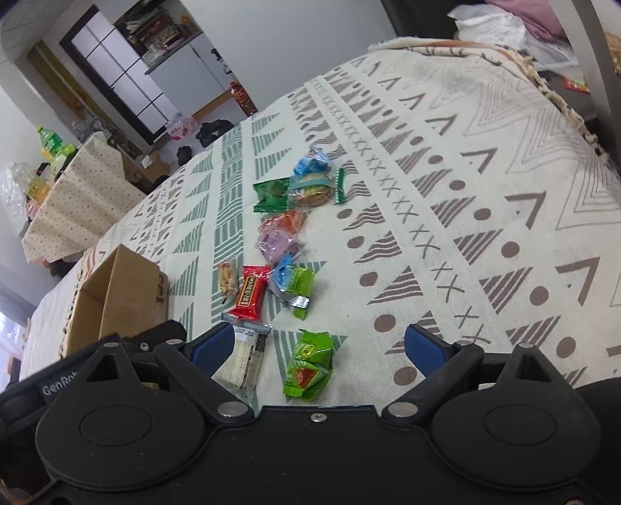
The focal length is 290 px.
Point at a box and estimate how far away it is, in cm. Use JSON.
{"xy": [156, 169], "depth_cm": 185.1}
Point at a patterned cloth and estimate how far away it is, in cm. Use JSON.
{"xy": [91, 195], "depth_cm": 76.8}
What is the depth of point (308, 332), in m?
0.234
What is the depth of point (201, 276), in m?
0.370
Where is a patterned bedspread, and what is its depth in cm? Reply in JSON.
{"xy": [477, 225], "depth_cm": 22.5}
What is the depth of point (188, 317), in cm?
33.5
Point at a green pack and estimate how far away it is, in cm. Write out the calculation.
Position in the image: (309, 372)
Opposite edges: (291, 360), (332, 370)
Size in the image = √((332 - 291)² + (370 - 360)²) = 42 px
Real size ≈ 3.3 cm
Distance = focal length × real size / size in the image = 290 × 3.3 / 42 = 22.8 cm
